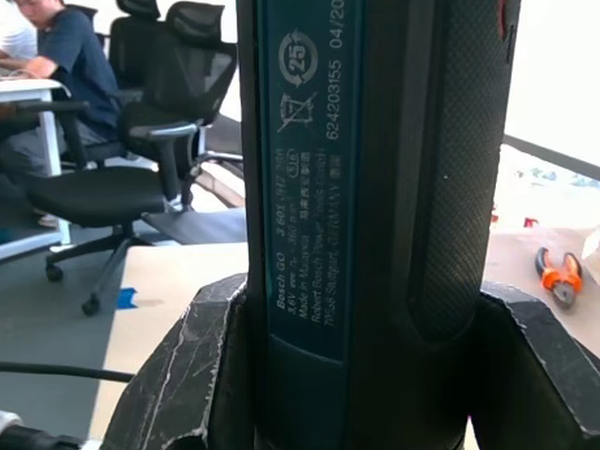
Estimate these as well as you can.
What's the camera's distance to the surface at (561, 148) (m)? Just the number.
1.135
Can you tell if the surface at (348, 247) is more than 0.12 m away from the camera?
no
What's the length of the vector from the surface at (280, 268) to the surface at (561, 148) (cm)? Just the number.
123.5
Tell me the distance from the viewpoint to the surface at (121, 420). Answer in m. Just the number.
0.061
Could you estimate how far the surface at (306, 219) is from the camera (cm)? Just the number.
6.4
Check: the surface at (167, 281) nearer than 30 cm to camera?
no
